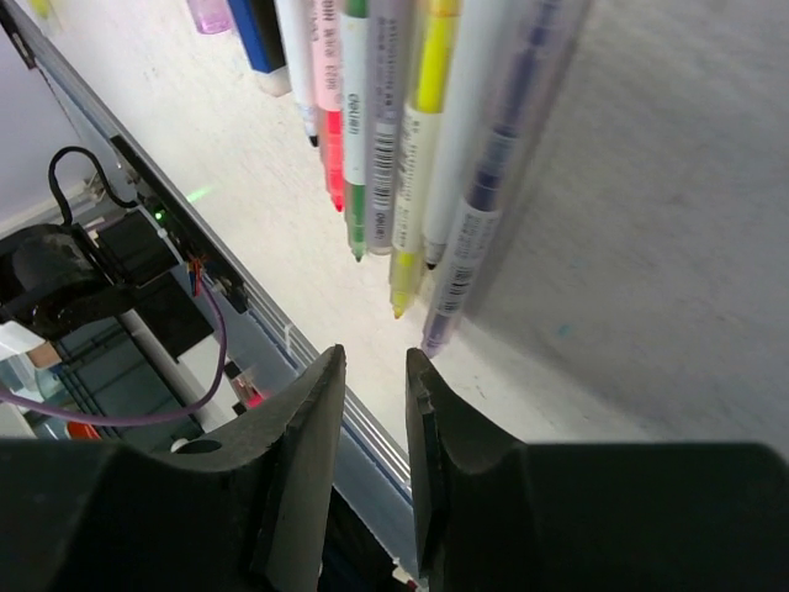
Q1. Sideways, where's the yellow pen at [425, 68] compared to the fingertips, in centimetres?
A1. 1.2 cm to the right or so.

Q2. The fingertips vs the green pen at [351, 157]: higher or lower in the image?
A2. The fingertips are lower in the image.

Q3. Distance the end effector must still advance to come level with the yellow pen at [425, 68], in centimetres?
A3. 1.2 cm ahead.

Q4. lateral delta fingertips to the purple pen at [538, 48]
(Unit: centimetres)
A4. Roughly 2.9 cm to the right.

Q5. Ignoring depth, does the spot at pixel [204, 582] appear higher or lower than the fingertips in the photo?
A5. In the photo, the spot at pixel [204, 582] appears lower than the fingertips.

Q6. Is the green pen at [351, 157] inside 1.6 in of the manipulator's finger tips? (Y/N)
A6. N

